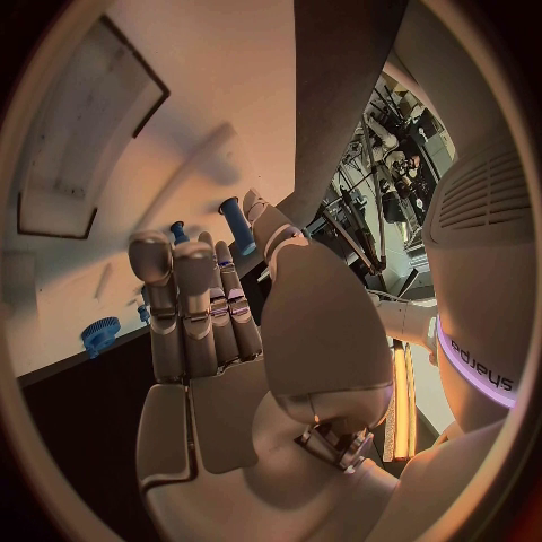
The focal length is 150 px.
### At what distance from the camera does pixel 199,123 appear? [inches] Return JSON.
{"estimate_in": 2.4}

### Can you tell how far the blue peg at 235,224 is from the camera? [inches] Return JSON.
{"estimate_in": 5.0}

### Pixel 338,155 is further than pixel 149,194 by how much? [inches] Return JSON.
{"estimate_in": 5.4}

### Which of pixel 160,190 and pixel 309,168 is at the front, depth-wise? Return JSON.
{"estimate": "pixel 160,190"}

### For this image, determine the depth of pixel 142,160. [inches] Return JSON.
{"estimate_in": 2.2}

### what is distance between pixel 149,194 and the blue peg at 235,224
[inches] Return JSON.
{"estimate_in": 2.8}

